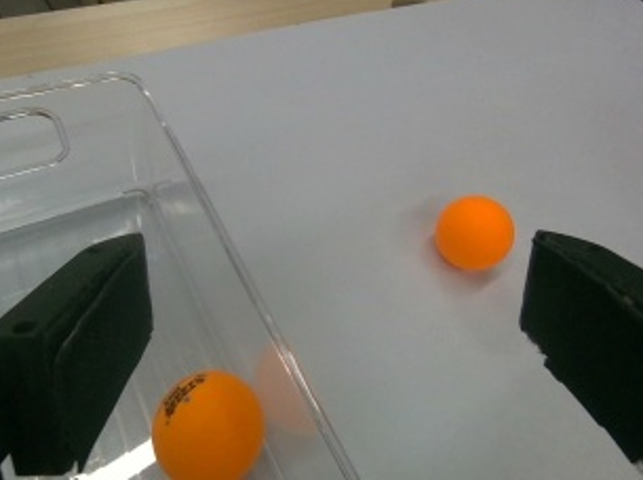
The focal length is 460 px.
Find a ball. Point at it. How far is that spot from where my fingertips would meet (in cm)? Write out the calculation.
Where the fingertips would meet: at (330, 257), depth ≈ 11.4 cm
Ball: at (475, 232), depth ≈ 23.1 cm
Forward = object depth - fingertip depth = 23.1 - 11.4 = 11.7 cm
Right of the fingertips ≈ 8.3 cm
Down from the fingertips ≈ -0.5 cm
Distance = √(forward² + right² + down²) = √(11.7² + 8.3² + (-0.5)²) = 14.4 cm
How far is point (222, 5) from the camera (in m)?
0.404
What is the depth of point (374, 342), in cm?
22.4
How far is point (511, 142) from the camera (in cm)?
32.7
